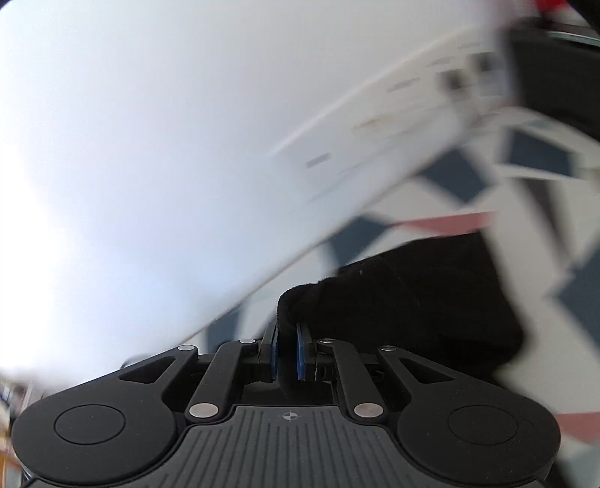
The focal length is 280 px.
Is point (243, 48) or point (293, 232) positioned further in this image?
point (293, 232)

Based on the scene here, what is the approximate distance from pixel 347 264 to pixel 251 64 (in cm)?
28.4

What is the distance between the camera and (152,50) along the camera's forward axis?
23.0 centimetres

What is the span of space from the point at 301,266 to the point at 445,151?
0.303 meters

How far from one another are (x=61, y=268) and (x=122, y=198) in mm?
170

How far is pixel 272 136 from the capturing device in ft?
1.092

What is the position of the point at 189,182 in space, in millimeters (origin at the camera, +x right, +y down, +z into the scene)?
(-125, -103, 341)

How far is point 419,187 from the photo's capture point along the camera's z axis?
0.371 m

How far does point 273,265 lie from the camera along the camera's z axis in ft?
1.458

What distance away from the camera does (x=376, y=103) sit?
32.8 cm

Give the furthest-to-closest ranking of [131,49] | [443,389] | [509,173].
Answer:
[509,173] > [131,49] > [443,389]

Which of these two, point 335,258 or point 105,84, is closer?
point 105,84

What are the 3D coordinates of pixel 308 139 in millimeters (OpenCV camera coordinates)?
(30, -161, 344)

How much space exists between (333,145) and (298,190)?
0.261 feet

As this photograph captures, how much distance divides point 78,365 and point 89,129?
0.481 meters

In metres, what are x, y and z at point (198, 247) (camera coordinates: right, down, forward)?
(-0.126, -0.022, 0.397)

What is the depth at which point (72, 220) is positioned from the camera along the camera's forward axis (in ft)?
1.029

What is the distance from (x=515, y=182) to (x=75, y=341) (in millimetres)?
769

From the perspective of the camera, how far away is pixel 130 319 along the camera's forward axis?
43.4 centimetres

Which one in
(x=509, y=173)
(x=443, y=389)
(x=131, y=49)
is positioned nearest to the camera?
(x=443, y=389)

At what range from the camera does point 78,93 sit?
0.743ft

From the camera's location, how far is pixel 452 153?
365 millimetres

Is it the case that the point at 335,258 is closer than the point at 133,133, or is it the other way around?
the point at 133,133
